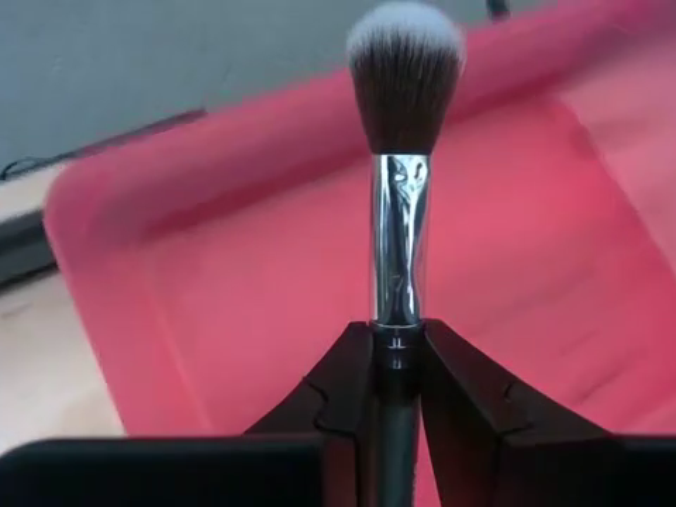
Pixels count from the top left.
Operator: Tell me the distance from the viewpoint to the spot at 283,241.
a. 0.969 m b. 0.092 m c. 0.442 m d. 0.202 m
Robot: d. 0.202 m
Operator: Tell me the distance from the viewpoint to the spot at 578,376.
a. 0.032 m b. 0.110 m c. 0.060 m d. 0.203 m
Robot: d. 0.203 m
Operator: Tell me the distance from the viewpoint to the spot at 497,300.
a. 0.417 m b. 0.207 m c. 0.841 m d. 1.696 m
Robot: b. 0.207 m
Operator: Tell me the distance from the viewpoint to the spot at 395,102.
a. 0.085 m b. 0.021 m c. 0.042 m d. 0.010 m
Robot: a. 0.085 m
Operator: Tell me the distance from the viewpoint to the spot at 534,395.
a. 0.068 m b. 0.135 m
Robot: a. 0.068 m
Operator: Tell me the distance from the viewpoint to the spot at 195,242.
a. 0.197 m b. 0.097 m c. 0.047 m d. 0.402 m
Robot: a. 0.197 m
